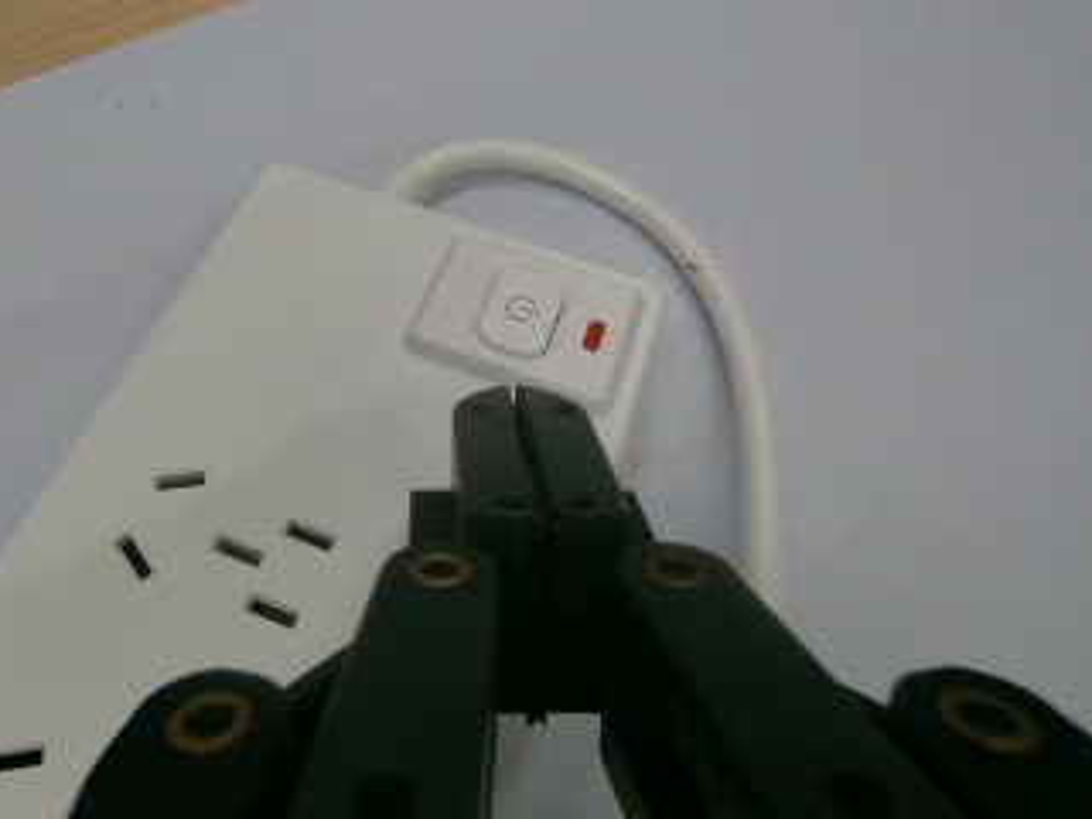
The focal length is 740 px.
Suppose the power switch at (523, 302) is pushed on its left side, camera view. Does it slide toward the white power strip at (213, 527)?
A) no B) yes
A
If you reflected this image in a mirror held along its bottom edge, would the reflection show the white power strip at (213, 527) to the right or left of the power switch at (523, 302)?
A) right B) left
B
